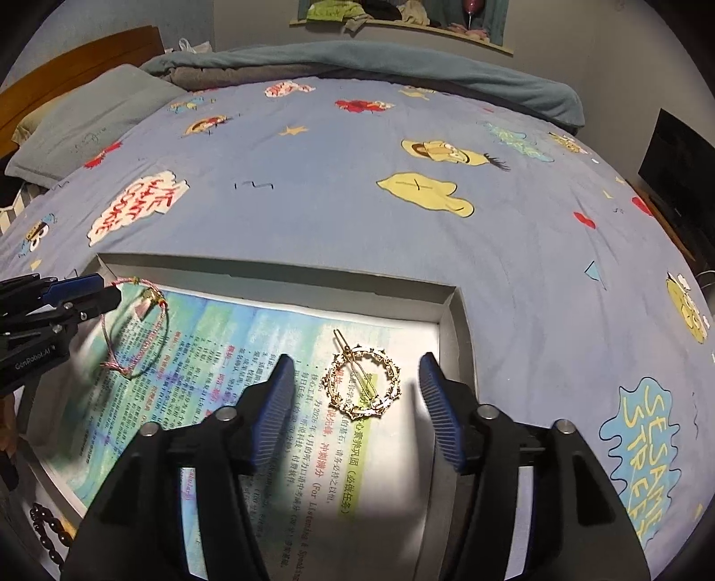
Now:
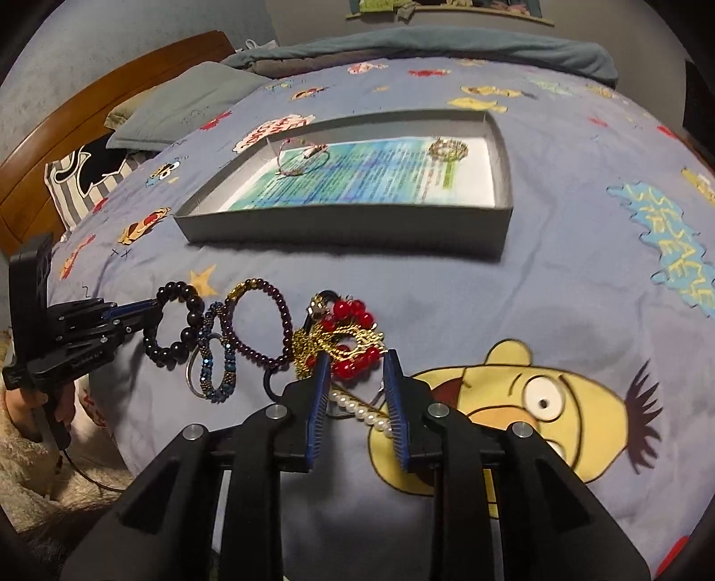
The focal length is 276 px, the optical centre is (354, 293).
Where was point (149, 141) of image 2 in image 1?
[40, 173]
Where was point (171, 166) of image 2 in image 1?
[42, 229]
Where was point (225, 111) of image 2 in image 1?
[118, 138]
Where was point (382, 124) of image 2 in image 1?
[248, 279]
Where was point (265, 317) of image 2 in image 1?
out of view
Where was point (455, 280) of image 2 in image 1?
out of view
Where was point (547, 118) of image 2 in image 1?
[528, 225]
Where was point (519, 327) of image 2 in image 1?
out of view
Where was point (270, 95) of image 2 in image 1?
[169, 119]
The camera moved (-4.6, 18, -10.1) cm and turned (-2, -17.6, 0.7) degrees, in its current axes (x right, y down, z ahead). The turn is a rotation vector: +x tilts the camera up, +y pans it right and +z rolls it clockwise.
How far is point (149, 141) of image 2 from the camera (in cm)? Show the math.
Match in image 1: (40, 173)
Lens distortion: too large to triangulate
Estimated depth ≈ 62.2 cm
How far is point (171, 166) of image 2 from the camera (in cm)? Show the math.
Match in image 1: (42, 229)
Lens distortion: too large to triangulate
Estimated depth ≈ 49.1 cm
